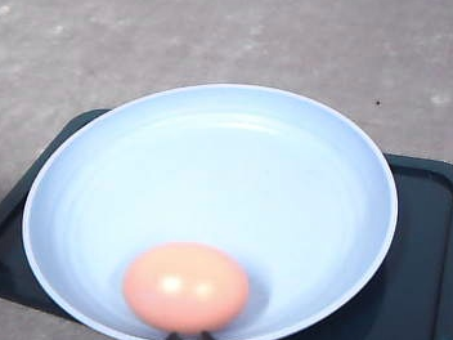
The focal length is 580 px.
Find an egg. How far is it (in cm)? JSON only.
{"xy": [180, 287], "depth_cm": 25.5}
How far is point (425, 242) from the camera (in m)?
0.309
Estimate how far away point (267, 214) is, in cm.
33.1
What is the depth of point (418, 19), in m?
0.472
